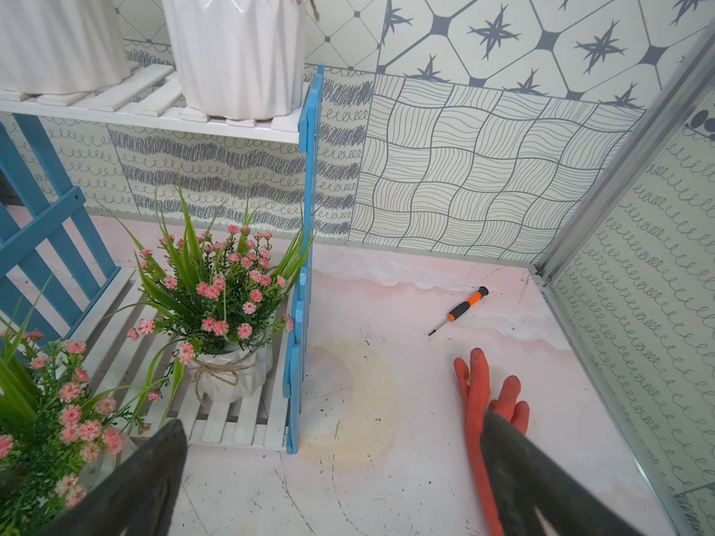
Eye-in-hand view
Judging by eye, the point at (36, 265) is 11 inches from the camera.
The distance from the camera to the point at (369, 259) is 22 inches.
From the lens, the point at (57, 190) is about 12 inches away.
Looking through the camera, the point at (655, 127) is about 18 inches away.
From the lens, the point at (270, 20) is about 7 inches away.
Measured from the camera, the point at (92, 320) is 14 inches away.
